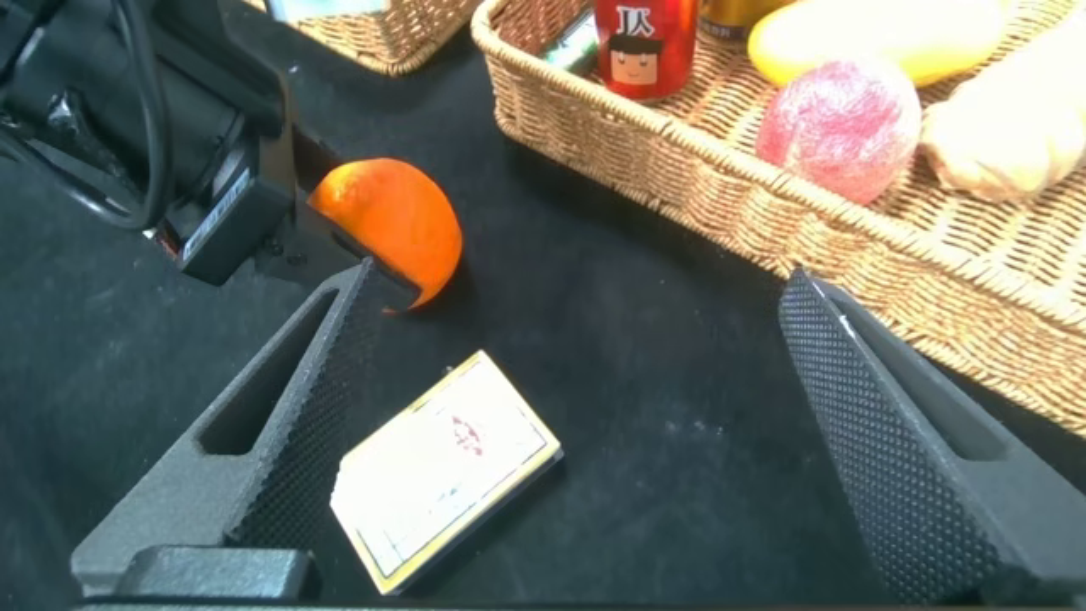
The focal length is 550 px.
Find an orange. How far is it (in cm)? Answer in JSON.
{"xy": [379, 197], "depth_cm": 24.8}
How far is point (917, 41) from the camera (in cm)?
28.0
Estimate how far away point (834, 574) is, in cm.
22.3
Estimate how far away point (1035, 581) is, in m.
0.06
